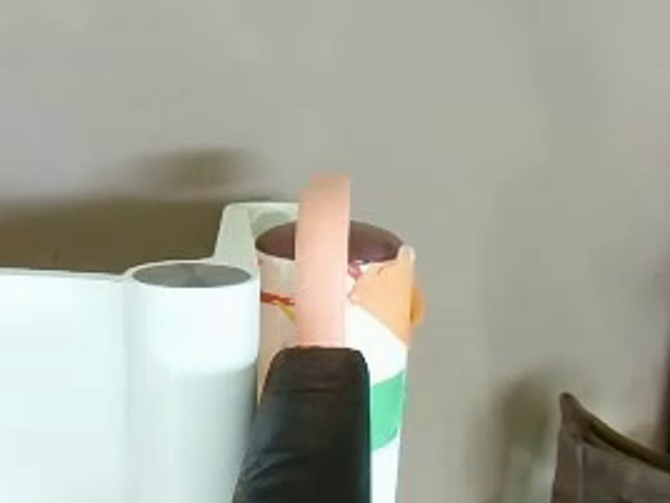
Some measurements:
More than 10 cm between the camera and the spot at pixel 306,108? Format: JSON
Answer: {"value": true}
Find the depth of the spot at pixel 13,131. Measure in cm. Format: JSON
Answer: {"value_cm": 22.1}
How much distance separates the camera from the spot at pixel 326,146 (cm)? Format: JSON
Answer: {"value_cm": 29.1}
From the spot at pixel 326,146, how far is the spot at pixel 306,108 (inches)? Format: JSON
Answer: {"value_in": 0.6}
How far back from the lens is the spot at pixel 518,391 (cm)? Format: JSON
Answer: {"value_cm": 38.8}
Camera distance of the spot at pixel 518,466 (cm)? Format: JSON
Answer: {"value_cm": 40.0}
